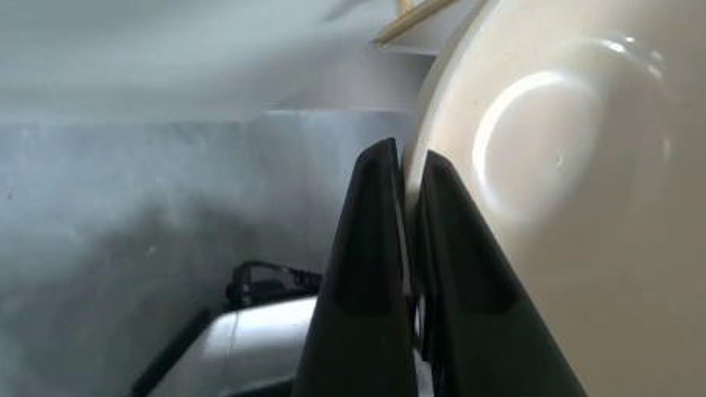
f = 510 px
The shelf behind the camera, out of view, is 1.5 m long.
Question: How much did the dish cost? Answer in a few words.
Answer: Can't tell from the photo.

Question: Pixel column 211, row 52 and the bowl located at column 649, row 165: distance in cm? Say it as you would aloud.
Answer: thirty-three centimetres

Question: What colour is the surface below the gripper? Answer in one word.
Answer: Grey

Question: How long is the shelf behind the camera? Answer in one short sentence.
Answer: The shelf is 1.5 m long.

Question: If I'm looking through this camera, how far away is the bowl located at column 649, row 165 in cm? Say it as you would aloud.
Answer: sixteen centimetres

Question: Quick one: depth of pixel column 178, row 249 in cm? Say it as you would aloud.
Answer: seventy-eight centimetres

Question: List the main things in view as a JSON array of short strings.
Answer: ["cream dish", "black gripper fingers", "grey surface", "silver and black object", "thin tan sticks"]

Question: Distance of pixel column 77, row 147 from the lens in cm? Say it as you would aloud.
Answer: seventy-one centimetres

